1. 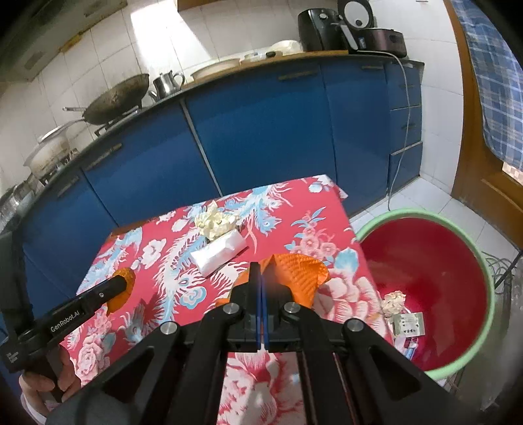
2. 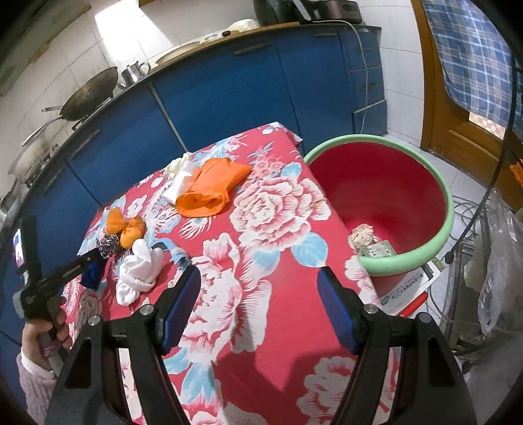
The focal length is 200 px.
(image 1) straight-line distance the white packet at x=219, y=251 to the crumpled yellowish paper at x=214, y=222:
4.7 cm
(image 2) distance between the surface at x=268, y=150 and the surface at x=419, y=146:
126.9 cm
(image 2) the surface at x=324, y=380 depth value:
10.2 cm
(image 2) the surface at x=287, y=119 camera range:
76.4 cm
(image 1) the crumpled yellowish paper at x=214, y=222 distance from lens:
27.8 cm
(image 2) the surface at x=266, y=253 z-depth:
19.3 cm
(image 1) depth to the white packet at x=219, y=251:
25.0 cm
